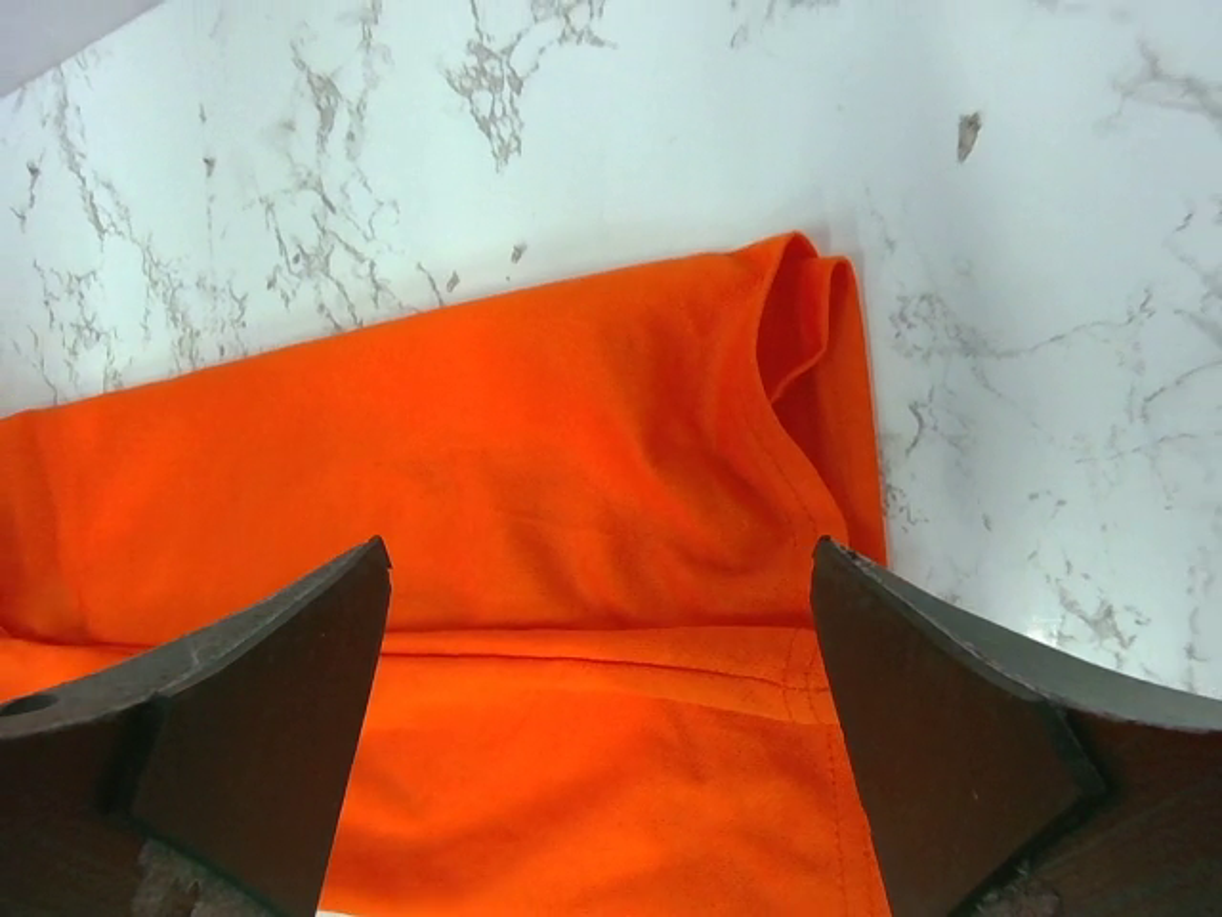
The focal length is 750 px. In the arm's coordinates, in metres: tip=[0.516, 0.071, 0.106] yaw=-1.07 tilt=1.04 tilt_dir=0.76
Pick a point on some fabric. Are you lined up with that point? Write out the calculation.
Fabric: at (600, 469)
Going straight down, the gripper lands at: (707, 558)
Error right in the picture ≈ -0.033 m
Error up in the picture ≈ 0.027 m
Picture right, in the arm's axes = (cos(yaw), sin(yaw)) = (cos(-1.07), sin(-1.07)) = (0.480, -0.877)
Picture up, in the arm's axes = (-sin(yaw), cos(yaw)) = (0.877, 0.480)
Move = error right * picture right + error up * picture up = -0.033 * (0.480, -0.877) + 0.027 * (0.877, 0.480) = (0.008, 0.042) m
Goal = tip + move = (0.516, 0.071) + (0.008, 0.042) = (0.524, 0.113) m
Distance to move = sqrt(0.008^2 + 0.042^2) = 0.043 m
Lined up (within 0.02 m)? 0.043 >= 0.02, so no
